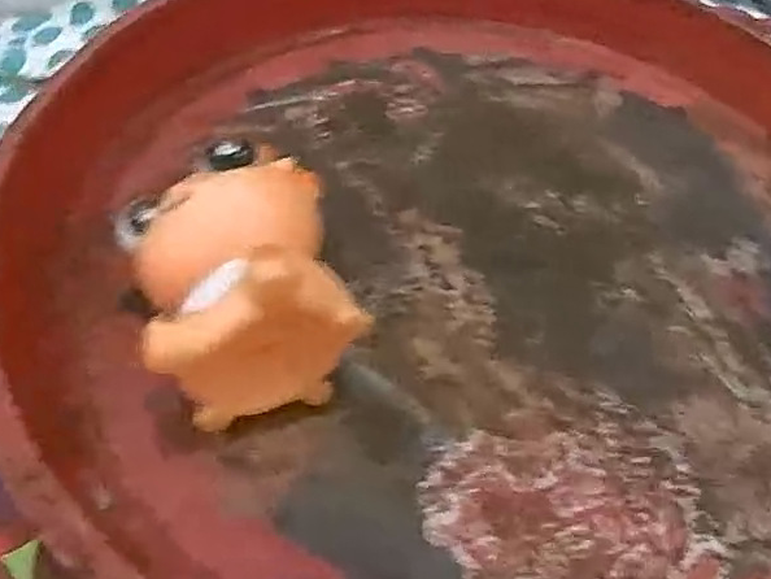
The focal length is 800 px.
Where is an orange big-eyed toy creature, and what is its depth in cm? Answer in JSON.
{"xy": [255, 325], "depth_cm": 17.6}
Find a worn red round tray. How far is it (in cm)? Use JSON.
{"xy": [680, 365], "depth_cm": 22.4}
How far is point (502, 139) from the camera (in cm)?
28.1
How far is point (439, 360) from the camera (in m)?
0.224
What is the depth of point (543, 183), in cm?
26.8
